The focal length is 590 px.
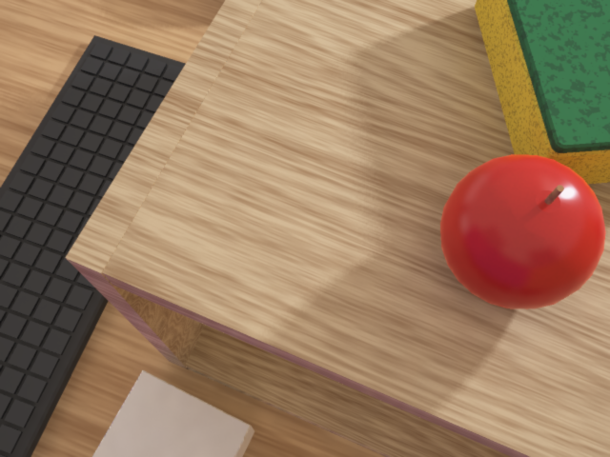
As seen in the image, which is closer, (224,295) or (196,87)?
(224,295)

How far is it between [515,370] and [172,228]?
0.510ft

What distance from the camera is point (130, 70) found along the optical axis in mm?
565

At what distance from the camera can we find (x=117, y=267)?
25.3 centimetres

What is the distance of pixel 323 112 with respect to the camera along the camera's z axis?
0.938 feet

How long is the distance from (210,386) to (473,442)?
0.206 meters

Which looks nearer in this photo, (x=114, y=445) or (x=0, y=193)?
(x=114, y=445)

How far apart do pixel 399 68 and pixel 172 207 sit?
0.132 meters

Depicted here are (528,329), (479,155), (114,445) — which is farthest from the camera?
(114,445)

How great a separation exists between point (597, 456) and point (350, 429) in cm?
23.9

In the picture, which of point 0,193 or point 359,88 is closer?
point 359,88

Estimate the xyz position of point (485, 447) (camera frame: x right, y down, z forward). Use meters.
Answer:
(0.135, 0.164, 0.443)

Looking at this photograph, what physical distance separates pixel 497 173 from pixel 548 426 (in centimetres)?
10.2

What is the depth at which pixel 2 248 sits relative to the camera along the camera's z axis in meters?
0.493

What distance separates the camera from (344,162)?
27.6 cm

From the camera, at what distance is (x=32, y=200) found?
1.674 feet

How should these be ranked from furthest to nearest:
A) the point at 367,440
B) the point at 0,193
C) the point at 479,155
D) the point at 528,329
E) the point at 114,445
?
the point at 0,193 → the point at 367,440 → the point at 114,445 → the point at 479,155 → the point at 528,329

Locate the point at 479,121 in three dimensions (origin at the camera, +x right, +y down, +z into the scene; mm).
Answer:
(84, -52, 287)

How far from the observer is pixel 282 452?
0.454 meters

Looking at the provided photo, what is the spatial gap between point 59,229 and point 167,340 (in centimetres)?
18.2

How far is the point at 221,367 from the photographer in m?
0.460

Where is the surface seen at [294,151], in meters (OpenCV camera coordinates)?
(-0.005, -0.036, 0.277)

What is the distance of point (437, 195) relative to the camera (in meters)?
0.270
